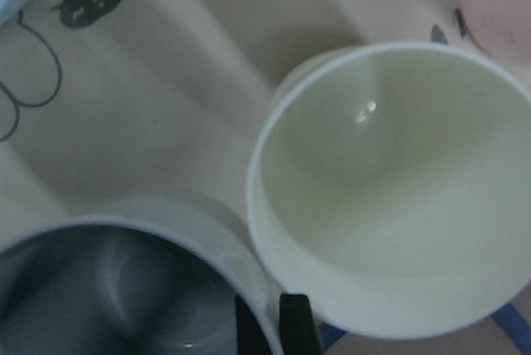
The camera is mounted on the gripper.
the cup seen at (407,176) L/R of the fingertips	Right.
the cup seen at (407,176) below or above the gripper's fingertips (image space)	Above.
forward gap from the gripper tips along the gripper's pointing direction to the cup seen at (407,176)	0.057 m.
